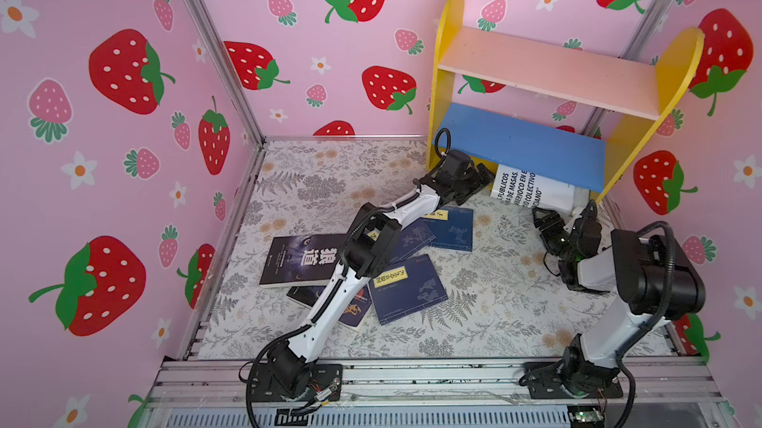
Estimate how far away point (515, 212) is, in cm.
104.3
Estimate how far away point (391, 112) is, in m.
1.195
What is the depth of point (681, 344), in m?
0.849
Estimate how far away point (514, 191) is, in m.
0.984
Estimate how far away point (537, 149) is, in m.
1.026
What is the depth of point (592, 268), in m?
0.687
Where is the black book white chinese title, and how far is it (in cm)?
(292, 261), 91.6 cm
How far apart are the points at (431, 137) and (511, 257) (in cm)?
40.9
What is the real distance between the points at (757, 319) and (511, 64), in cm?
71.2
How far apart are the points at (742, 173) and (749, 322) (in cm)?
29.3
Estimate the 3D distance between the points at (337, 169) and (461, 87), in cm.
49.5
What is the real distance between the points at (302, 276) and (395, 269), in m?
0.239
